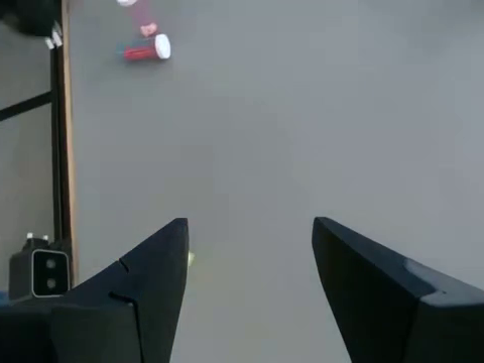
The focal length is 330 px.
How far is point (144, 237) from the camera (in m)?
0.33
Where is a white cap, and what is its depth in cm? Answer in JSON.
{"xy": [162, 43], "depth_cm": 37.9}
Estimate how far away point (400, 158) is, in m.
0.29
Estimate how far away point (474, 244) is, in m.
0.26
